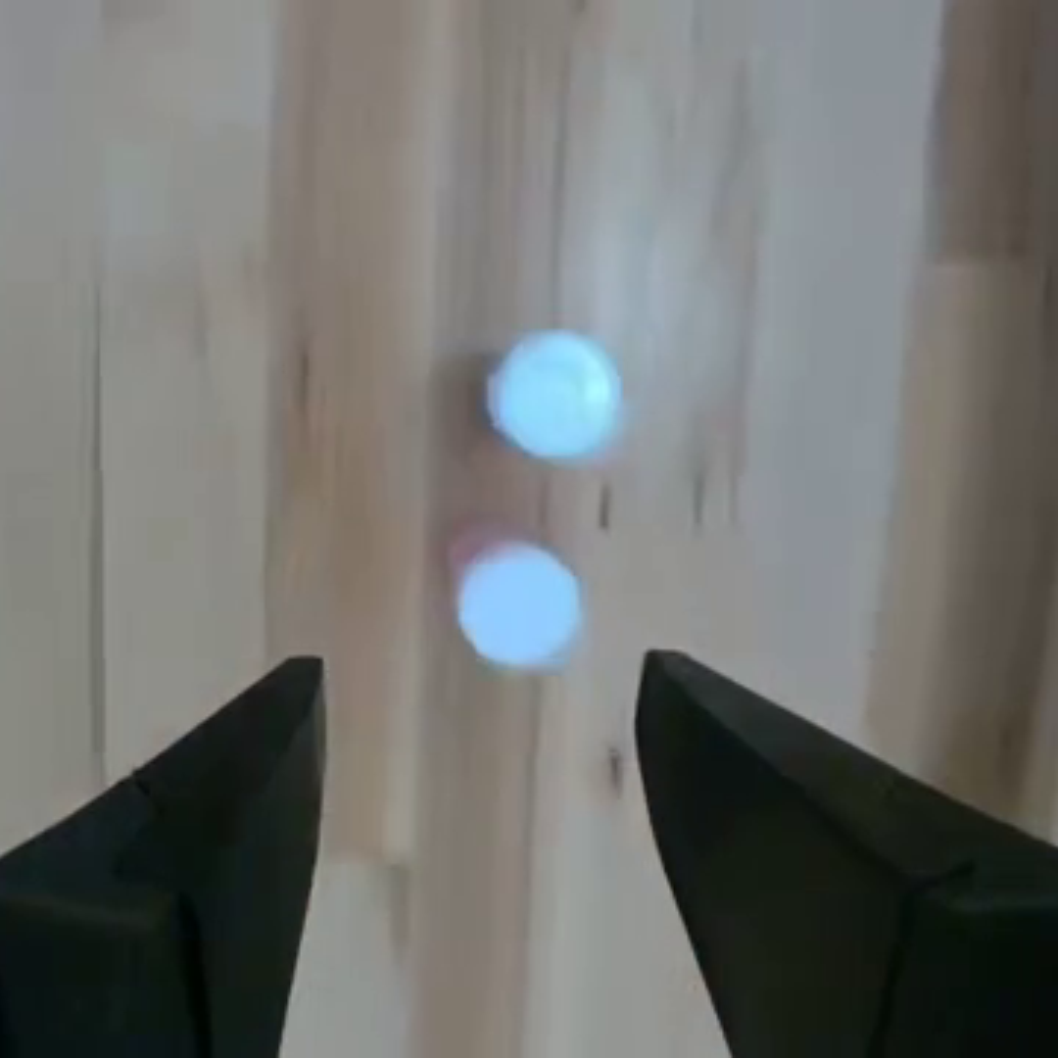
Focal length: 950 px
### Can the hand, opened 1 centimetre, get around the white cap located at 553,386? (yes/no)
no

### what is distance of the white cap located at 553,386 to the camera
19.4 centimetres

